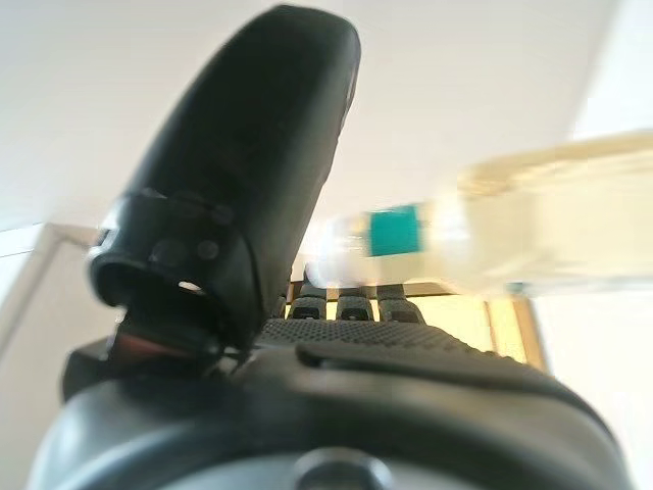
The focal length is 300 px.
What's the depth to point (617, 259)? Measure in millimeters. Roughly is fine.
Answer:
104 mm
